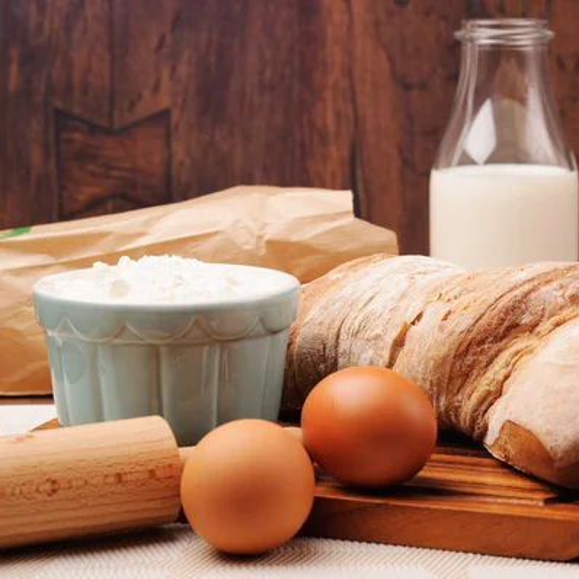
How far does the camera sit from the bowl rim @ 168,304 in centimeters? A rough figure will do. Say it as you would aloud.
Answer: Seventy-five centimetres.
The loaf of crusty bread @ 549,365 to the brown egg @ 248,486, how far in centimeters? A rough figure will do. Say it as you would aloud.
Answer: Thirteen centimetres.
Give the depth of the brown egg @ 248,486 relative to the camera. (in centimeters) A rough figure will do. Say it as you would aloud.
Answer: Sixty-seven centimetres.
